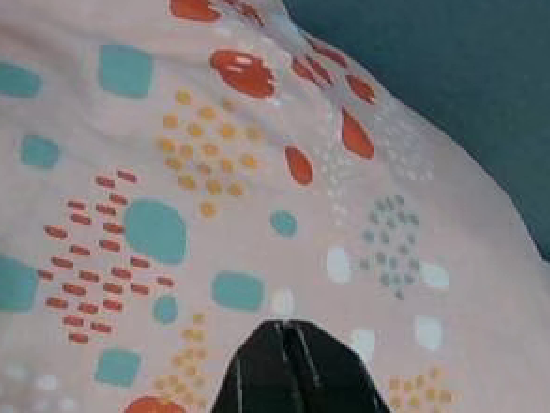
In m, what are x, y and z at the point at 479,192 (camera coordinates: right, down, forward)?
(0.151, -0.010, 0.578)

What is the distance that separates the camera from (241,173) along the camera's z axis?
0.368 m

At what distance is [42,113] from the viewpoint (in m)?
0.329

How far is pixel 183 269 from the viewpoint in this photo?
1.091 feet

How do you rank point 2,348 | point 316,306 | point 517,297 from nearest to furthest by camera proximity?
point 2,348 → point 316,306 → point 517,297

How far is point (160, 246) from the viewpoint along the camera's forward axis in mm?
329

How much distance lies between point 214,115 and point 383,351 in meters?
0.153

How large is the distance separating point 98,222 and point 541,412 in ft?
1.212

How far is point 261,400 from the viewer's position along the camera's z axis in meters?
0.085

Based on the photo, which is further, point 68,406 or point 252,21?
point 252,21

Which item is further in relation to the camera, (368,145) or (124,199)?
(368,145)

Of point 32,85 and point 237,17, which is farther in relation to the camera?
point 237,17

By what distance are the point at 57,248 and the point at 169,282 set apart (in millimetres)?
51

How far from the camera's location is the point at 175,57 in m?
0.381

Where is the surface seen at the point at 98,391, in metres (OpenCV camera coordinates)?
(-0.073, 0.076, 0.307)

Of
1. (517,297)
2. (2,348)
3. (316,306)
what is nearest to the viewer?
(2,348)

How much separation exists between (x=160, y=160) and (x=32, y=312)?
0.298 feet

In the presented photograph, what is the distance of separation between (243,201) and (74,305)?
3.87 inches

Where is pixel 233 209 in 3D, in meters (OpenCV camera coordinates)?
(-0.020, 0.001, 0.358)

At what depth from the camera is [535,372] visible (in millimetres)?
542

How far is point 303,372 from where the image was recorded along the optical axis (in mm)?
90

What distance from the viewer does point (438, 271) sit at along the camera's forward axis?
0.455 metres

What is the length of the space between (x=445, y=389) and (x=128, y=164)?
0.749ft
